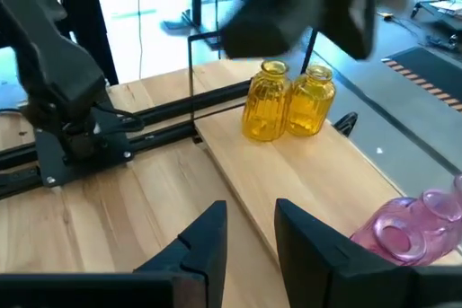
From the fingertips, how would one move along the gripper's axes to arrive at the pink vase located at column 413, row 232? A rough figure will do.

0.12 m right / 0.06 m down / 0.07 m forward

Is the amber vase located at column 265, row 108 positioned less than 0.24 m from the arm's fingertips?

no

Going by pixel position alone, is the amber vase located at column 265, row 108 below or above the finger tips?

above

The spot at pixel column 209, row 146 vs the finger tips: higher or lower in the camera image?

higher

